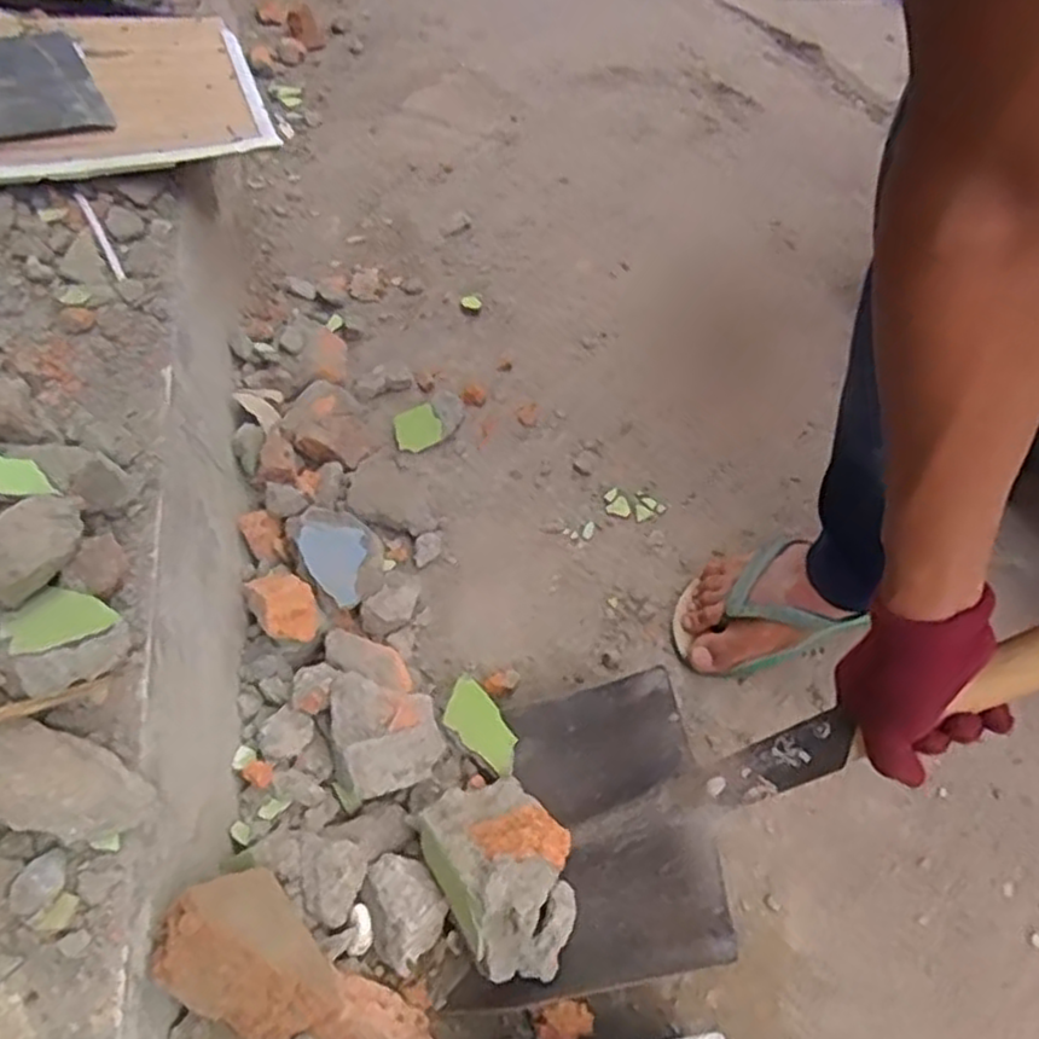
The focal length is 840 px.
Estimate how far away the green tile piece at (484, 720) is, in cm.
70.3
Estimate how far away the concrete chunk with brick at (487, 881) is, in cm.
61.5
